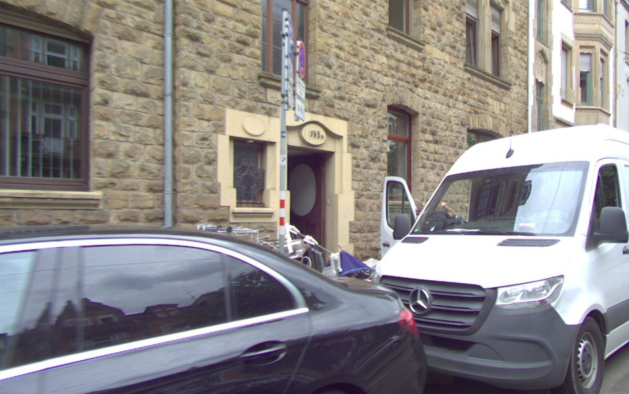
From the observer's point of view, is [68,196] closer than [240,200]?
Yes

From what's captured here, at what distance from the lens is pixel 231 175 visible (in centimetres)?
658

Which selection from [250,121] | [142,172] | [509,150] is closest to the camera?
[509,150]

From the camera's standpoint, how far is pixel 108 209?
5.60m

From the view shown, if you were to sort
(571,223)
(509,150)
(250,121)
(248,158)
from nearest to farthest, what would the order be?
(571,223)
(509,150)
(250,121)
(248,158)

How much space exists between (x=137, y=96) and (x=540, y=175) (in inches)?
204

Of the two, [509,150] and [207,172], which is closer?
[509,150]

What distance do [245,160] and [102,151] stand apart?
79.3 inches

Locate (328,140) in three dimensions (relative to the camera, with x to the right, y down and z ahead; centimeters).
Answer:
(26, -98, 789)

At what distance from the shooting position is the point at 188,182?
6061mm

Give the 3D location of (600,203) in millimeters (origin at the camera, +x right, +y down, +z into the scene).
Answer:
(2612, 60, 3822)

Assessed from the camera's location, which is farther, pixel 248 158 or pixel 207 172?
pixel 248 158

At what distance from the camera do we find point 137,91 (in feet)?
19.3

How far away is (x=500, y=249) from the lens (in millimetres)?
3496

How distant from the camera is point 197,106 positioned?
6181 millimetres

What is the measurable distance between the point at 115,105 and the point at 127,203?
3.94ft

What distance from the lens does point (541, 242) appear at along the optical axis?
3463 millimetres

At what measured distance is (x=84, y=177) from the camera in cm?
567

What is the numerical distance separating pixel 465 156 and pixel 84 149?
15.8 feet

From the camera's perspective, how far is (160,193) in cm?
601

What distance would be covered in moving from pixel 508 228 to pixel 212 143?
4.18 m

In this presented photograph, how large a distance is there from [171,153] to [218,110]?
2.98ft

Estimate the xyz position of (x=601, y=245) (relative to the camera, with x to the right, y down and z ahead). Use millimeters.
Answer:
(2558, 415, 3716)
